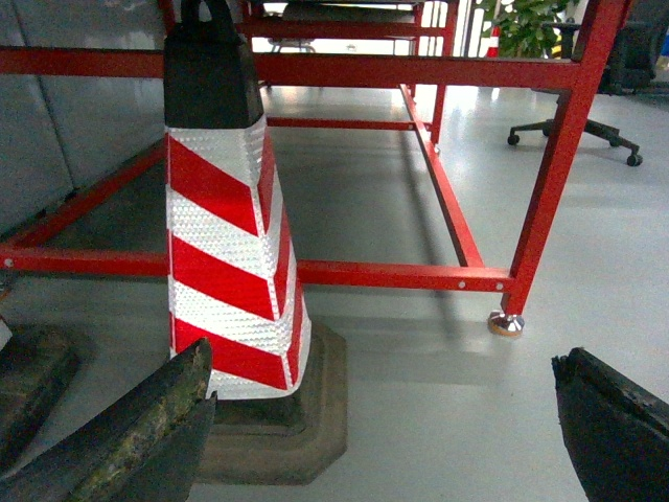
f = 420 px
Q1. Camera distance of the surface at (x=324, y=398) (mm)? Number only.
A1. 756

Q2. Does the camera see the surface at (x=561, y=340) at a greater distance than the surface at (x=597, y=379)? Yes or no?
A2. Yes

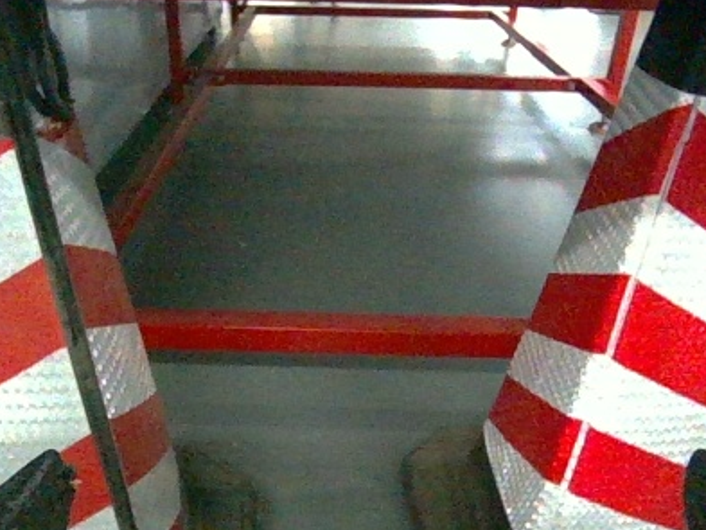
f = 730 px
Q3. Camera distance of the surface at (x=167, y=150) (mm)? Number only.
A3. 1512

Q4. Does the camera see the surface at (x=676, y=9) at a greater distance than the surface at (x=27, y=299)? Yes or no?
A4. Yes

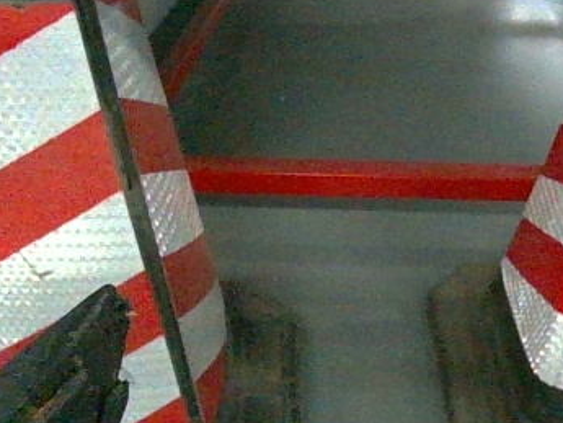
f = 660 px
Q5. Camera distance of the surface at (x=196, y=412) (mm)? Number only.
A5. 602

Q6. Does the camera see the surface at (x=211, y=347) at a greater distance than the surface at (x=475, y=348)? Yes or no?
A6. No

